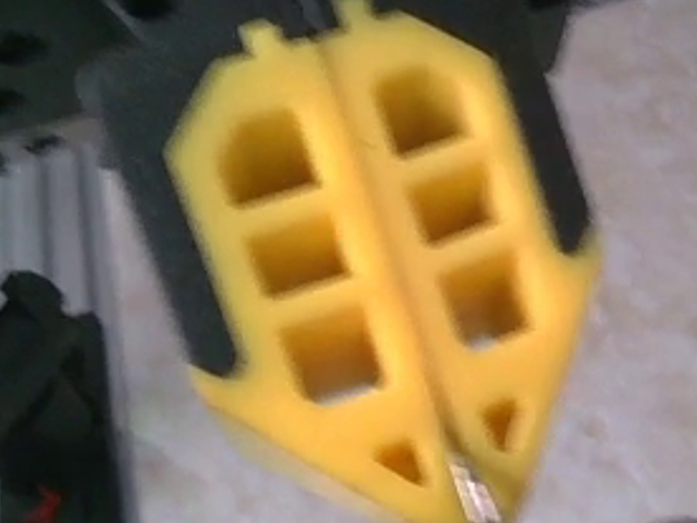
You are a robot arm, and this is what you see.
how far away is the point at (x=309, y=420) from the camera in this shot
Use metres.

0.11 m

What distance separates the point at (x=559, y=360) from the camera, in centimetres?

12 cm

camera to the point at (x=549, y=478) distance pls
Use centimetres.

55 cm

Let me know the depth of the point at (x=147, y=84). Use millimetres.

115 mm

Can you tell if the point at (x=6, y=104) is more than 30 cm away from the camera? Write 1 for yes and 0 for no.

0

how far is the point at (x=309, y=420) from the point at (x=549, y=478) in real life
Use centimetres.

46 cm

